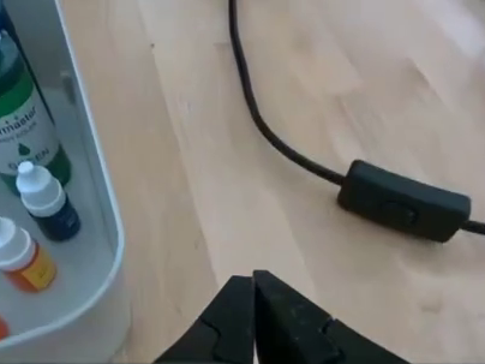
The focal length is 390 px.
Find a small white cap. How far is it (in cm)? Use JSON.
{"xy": [42, 196], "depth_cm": 16.4}
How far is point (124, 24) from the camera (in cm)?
29.3
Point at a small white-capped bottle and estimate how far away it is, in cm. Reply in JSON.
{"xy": [16, 254], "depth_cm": 15.4}
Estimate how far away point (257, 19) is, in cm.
30.5
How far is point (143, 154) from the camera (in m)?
0.231
